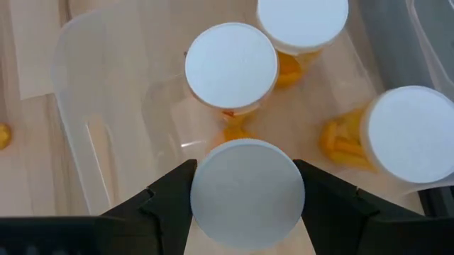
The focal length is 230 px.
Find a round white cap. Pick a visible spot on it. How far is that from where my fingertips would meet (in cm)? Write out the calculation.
Where the fingertips would meet: at (249, 167), depth ≈ 10.9 cm
Round white cap: at (407, 125), depth ≈ 10.2 cm
Ahead = object depth - fingertip depth = 10.2 - 10.9 = -0.7 cm
Right of the fingertips ≈ 7.0 cm
Down from the fingertips ≈ -2.0 cm
Straight-line distance = sqrt(ahead^2 + right^2 + down^2) = sqrt((-0.7)^2 + 7.0^2 + (-2.0)^2) = 7.3 cm
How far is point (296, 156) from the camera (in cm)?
17.3
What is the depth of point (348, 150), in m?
0.136
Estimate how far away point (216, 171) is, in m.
0.085
